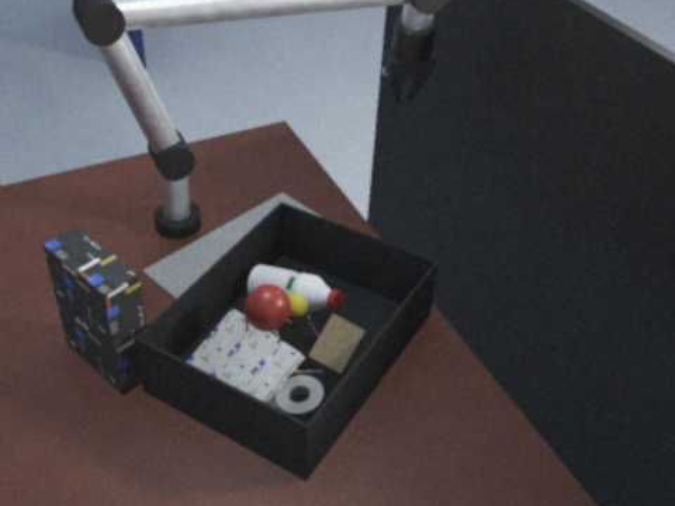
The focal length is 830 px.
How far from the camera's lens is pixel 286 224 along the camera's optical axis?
1479 mm

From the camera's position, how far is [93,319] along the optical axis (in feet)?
3.910

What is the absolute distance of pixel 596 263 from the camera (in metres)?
1.434

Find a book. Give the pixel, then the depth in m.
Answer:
(246,357), 1.250 m

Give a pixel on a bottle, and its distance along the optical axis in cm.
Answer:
(297, 286), 135.2 cm

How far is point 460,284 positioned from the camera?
6.116 ft

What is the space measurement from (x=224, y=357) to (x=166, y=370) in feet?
0.354

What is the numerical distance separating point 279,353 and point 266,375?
4.0cm

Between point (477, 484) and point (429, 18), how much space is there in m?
0.788

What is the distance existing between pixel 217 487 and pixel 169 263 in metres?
0.496

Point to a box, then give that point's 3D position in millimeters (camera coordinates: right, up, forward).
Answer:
[97,305], at (-343, -75, 1153)

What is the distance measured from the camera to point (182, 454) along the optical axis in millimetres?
1181

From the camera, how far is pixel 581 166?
140.9 centimetres

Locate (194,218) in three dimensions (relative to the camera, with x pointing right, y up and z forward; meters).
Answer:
(-0.271, 0.066, 1.554)

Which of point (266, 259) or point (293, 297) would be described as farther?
point (266, 259)

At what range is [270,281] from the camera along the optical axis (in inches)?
54.12

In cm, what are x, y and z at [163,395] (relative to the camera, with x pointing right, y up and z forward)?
(-26.5, -21.9, 123.9)

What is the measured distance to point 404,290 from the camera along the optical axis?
142.3cm
